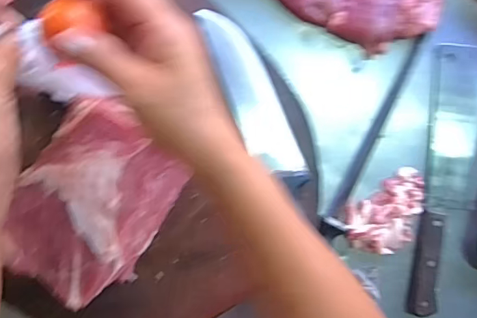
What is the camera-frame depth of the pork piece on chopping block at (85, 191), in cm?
45.6
